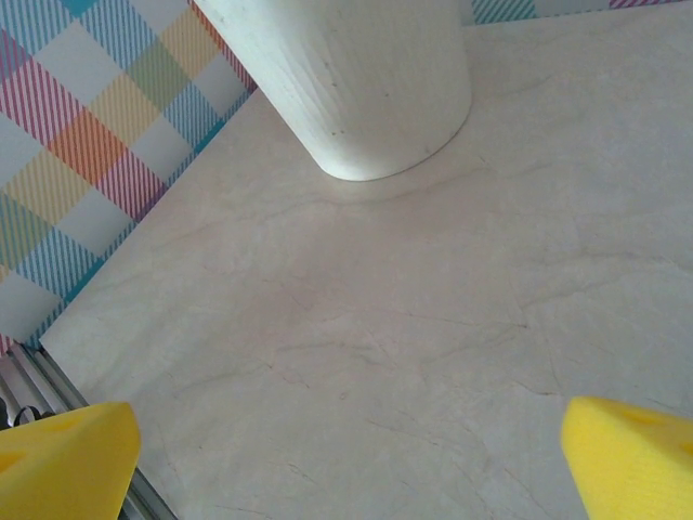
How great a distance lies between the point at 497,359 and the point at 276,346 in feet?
0.702

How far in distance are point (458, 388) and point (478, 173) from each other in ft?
0.751

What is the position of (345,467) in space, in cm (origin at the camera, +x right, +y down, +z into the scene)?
(0.4, 16.1, 33.2)

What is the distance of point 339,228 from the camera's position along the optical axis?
491mm

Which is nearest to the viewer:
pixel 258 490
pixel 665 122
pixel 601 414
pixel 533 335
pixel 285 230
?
pixel 601 414

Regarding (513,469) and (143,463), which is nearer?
(513,469)

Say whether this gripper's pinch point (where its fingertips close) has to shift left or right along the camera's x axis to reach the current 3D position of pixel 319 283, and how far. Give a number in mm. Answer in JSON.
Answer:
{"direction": "left", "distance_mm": 24}

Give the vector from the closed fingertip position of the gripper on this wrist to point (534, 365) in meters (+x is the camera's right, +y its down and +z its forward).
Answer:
(0.142, 0.042, 0.221)

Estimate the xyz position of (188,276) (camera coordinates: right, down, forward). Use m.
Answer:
(-0.202, 0.020, 0.564)

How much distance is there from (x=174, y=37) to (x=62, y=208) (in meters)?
0.351

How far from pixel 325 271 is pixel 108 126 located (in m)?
0.491

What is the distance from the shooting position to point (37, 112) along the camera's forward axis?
617 mm

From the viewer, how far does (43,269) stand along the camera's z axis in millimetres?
673

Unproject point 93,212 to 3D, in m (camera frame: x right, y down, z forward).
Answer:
(-0.415, -0.081, 0.708)

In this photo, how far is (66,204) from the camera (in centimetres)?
67.5

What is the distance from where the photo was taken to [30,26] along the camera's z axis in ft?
1.935

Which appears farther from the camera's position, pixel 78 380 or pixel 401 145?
pixel 78 380

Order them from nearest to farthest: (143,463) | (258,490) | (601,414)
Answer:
(601,414) → (258,490) → (143,463)

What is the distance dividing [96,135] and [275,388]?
0.544 metres

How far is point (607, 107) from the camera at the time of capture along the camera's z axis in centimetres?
42.0

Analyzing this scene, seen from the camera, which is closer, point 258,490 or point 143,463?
point 258,490

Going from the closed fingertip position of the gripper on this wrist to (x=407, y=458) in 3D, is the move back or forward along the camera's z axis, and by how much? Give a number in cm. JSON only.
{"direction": "forward", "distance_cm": 22.3}

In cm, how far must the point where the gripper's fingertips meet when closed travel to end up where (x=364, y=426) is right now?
27.1

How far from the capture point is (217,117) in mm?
837

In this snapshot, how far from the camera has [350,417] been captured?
1.160ft

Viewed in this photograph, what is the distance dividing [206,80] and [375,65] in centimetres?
53.1

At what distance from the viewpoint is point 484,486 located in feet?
0.932
